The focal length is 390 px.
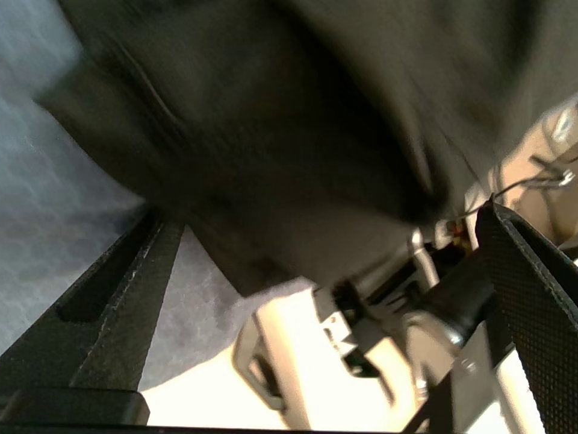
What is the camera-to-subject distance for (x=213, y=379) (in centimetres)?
59.5

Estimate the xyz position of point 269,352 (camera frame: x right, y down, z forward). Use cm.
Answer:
(-3.0, 20.2, 58.4)

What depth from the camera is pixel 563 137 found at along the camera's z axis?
1162mm

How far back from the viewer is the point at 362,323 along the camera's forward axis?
0.687m

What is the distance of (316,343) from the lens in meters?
0.597

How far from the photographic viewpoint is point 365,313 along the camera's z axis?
687 mm

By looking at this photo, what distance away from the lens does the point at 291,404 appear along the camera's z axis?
2.052ft

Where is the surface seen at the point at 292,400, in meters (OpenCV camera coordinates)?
(0.005, 0.293, 0.620)

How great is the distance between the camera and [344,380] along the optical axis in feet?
2.137

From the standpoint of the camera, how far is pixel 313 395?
0.618m

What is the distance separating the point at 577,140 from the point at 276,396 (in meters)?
1.211
